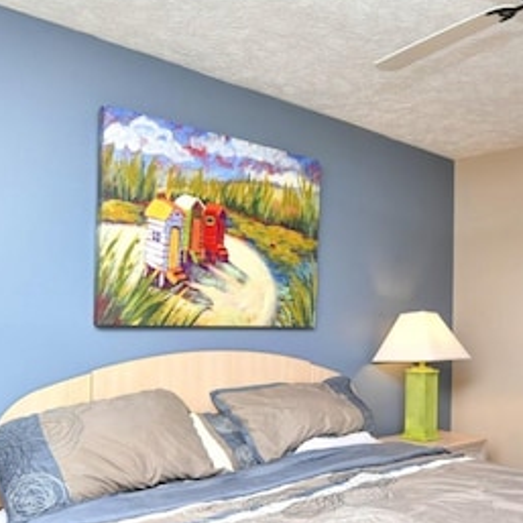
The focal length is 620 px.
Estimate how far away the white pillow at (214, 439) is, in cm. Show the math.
Opposite edges: (198, 413), (227, 471)
Real size ≈ 27.0 cm
Size in pixels = √((227 − 198)² + (471 − 413)²) = 65 px
Distance = focal length × real size ÷ size in pixels = 620 × 27.0 ÷ 65 = 257.5 cm
